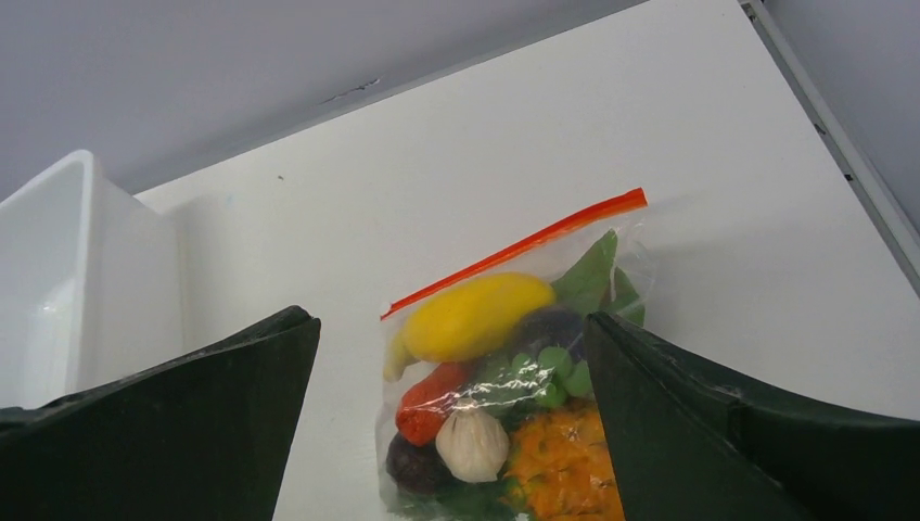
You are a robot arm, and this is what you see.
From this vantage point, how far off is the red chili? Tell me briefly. Roughly 31.5 cm from the viewpoint.
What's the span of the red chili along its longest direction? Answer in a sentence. It measures roughly 5.9 cm.
